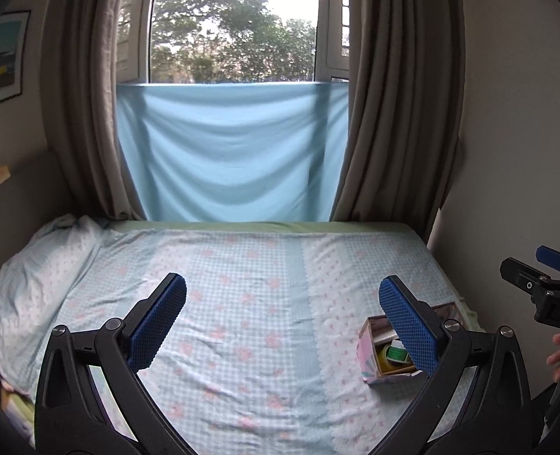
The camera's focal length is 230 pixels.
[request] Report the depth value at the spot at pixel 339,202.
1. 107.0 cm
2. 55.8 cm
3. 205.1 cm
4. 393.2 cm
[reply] 1
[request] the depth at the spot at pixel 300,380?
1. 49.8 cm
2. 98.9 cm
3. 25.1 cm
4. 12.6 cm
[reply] 1
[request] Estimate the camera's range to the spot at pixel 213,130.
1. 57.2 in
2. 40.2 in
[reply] 2
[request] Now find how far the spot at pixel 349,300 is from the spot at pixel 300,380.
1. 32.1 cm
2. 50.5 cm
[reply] 1
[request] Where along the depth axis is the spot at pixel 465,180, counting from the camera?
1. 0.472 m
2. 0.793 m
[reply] 2
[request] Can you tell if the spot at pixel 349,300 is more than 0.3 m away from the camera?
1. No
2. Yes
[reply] 2
